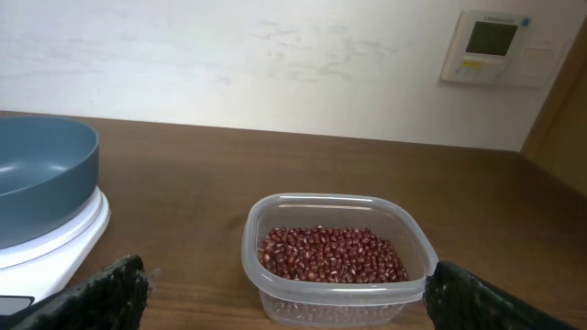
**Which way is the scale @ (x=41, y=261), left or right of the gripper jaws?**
left

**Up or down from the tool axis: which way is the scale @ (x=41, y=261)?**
down

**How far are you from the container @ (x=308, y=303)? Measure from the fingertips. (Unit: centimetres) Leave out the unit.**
15.6

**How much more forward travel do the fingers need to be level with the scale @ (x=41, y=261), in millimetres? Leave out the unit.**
129

